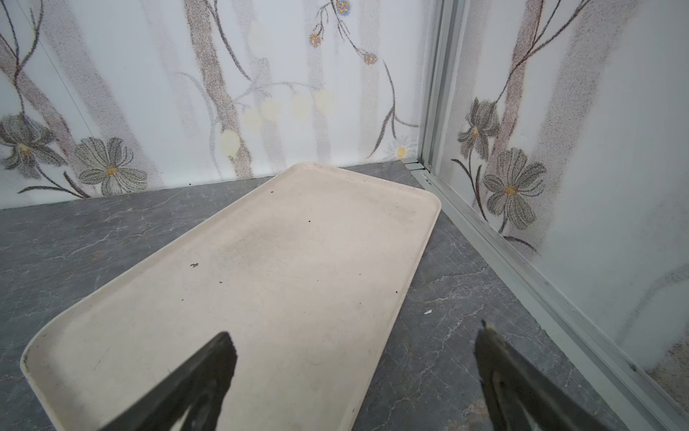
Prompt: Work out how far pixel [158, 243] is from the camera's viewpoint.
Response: 31.1 cm.

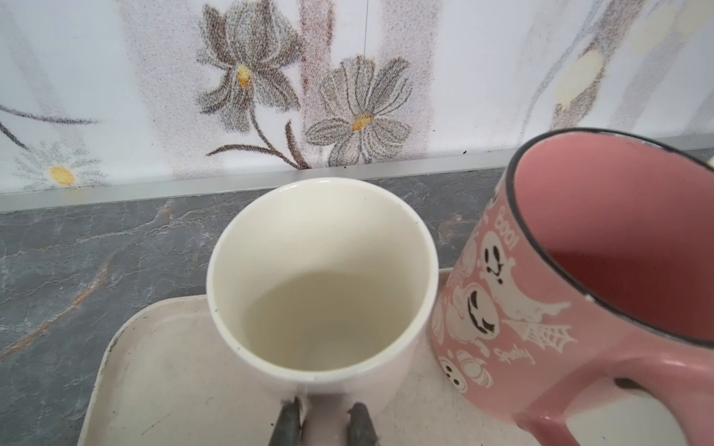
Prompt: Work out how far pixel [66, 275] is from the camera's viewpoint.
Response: 21.4 cm.

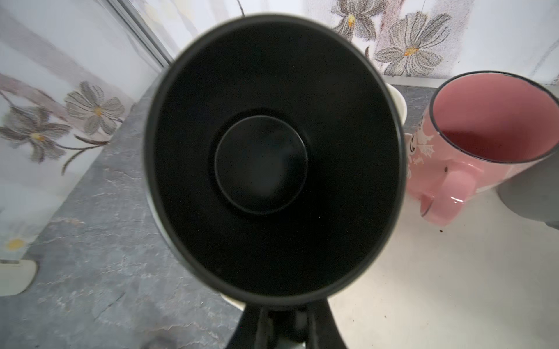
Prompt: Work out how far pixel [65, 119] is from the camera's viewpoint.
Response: 41.3 cm.

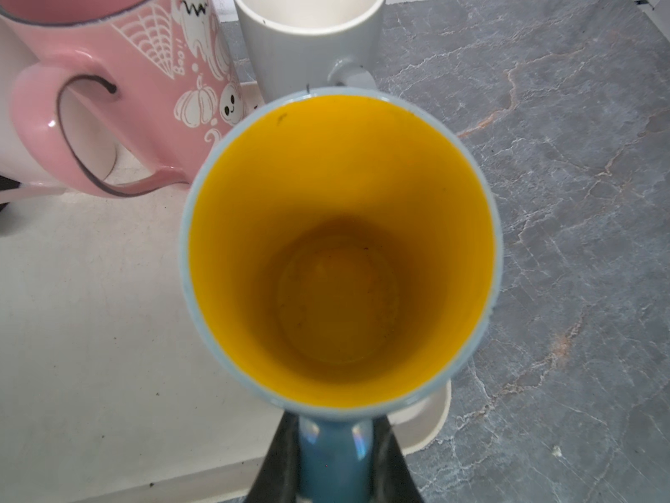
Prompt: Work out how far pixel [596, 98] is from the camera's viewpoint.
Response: 26.1 cm.

